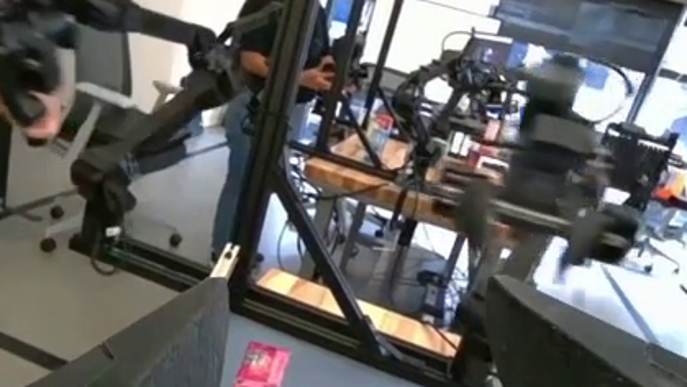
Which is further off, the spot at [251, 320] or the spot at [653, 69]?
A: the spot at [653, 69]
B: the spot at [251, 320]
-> A
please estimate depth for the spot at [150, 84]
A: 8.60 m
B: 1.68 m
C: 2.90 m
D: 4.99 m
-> C
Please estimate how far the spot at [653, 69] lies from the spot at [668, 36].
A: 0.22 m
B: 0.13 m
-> A
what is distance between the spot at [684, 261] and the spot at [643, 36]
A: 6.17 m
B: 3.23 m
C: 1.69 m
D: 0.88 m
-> C
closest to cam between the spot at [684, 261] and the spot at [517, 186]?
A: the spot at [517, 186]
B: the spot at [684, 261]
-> A
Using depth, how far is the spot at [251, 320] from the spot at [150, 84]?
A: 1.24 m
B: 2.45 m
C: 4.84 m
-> B
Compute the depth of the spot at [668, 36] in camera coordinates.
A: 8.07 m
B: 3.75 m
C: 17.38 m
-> B
